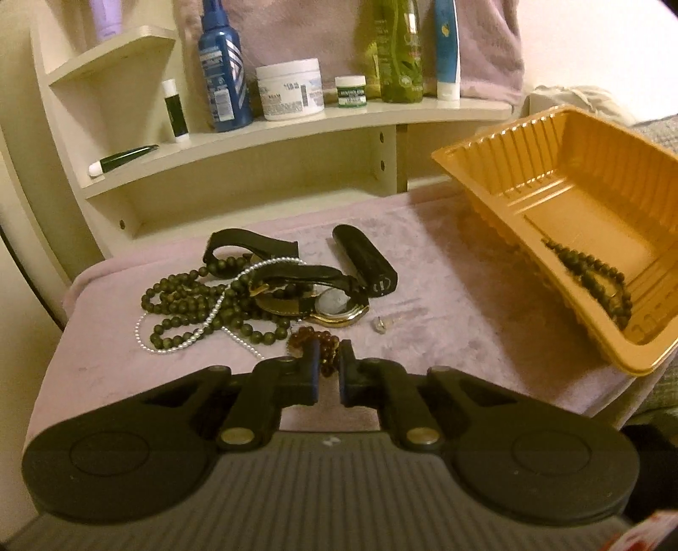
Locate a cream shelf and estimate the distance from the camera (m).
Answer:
(297, 123), 0.248 m

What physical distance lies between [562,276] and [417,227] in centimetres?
14.7

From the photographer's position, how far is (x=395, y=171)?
30.6 cm

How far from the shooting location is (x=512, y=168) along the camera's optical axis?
281 mm

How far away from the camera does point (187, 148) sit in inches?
9.54

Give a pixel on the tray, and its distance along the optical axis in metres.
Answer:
[551,191], 0.263 metres

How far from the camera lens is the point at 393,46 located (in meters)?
0.247

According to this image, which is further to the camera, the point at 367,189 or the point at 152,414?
the point at 367,189

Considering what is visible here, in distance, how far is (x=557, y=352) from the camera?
0.151 meters

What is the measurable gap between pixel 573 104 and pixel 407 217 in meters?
0.334

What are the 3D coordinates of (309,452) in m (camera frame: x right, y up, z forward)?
(-0.004, -0.036, 0.055)

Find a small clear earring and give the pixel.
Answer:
[380, 325]

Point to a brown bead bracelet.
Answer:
(327, 350)

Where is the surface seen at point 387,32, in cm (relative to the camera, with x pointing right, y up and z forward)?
(5.4, 22.9, 24.0)

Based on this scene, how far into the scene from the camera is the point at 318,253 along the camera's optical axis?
0.824ft

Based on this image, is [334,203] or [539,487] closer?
[539,487]

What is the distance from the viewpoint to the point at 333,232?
254 mm

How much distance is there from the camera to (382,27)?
24.1 cm

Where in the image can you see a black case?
(367, 265)

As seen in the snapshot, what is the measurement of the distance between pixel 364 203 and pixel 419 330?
0.159 m

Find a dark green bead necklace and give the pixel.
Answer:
(191, 305)

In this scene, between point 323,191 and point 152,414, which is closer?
point 152,414

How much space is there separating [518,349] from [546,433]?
126 millimetres
